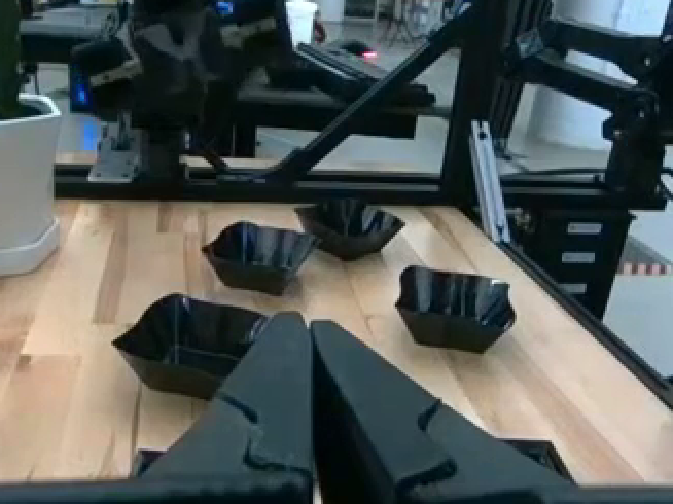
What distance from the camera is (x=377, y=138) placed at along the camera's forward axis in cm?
101.5

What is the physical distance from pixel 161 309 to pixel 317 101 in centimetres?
68.5

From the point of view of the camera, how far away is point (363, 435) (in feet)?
0.240

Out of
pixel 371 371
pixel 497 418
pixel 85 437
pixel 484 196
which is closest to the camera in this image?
pixel 371 371

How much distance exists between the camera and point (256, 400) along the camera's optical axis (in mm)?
76

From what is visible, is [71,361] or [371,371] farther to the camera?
[71,361]

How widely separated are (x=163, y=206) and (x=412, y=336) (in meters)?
0.350

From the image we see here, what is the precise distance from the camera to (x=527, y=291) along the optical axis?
2.269ft

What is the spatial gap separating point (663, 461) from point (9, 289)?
534 mm

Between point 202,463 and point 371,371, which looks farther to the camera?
point 371,371

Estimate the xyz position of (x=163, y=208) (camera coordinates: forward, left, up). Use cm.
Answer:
(77.2, 20.6, 5.1)

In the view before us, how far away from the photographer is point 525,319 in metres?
0.640

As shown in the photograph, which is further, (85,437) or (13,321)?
(13,321)

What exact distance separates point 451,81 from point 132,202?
464 mm

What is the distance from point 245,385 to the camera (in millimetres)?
79

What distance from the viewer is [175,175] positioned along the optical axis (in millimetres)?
800

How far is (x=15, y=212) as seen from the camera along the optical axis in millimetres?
584

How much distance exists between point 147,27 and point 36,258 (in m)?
0.245

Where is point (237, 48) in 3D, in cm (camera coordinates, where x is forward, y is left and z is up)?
(57.0, 8.7, 17.8)

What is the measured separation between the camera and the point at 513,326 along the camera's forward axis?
632 millimetres

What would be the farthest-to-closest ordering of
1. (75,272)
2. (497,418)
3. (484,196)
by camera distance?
(484,196)
(75,272)
(497,418)

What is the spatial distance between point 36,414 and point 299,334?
396mm

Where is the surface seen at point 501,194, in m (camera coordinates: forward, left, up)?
(0.903, -0.211, 0.076)
